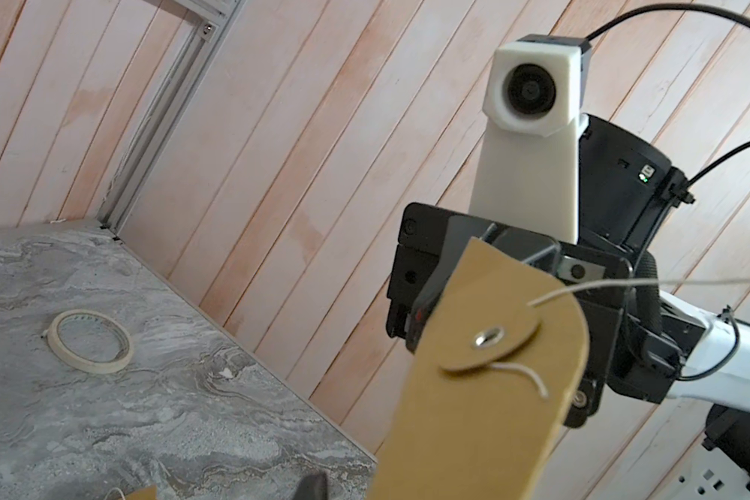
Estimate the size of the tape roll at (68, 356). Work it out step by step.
True size ≈ 9.4 cm
Edges: (51, 322), (129, 361)
Size in the image = √((129 − 51)² + (361 − 322)²) = 87 px
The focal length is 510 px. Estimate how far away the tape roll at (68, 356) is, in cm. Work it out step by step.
Depth = focal length × true size ÷ size in the image = 510 × 9.4 ÷ 87 = 55.1 cm
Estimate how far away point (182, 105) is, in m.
0.813
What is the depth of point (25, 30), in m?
0.560
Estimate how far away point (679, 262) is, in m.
0.713
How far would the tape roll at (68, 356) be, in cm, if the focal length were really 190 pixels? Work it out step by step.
Depth = focal length × true size ÷ size in the image = 190 × 9.4 ÷ 87 = 20.5 cm
